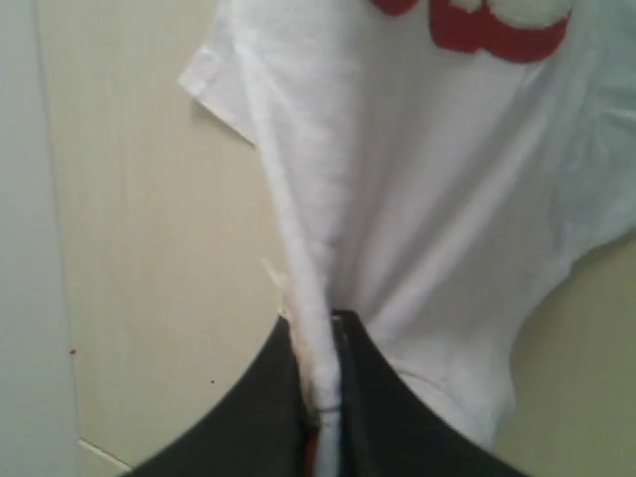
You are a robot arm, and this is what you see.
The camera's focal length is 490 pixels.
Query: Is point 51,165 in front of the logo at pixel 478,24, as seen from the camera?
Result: Nope
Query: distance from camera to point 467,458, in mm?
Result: 62 millimeters
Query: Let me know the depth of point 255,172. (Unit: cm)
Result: 39.8 centimeters
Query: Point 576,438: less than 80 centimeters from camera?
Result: Yep
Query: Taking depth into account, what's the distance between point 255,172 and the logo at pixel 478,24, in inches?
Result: 7.8 inches
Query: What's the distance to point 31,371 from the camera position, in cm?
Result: 52.0 centimeters
